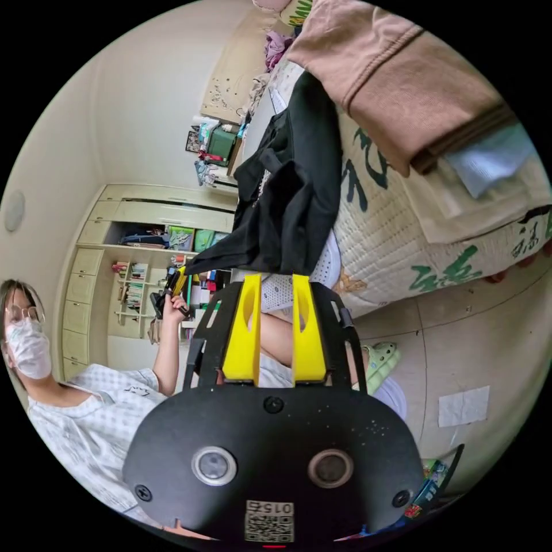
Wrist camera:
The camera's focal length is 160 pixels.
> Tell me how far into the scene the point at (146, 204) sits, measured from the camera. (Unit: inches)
87 in
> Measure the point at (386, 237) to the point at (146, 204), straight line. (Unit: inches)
138 in
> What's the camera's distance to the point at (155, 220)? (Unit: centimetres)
224 cm
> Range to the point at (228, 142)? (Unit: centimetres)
168 cm
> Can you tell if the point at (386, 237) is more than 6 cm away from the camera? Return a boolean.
true
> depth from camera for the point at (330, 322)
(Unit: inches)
3 in
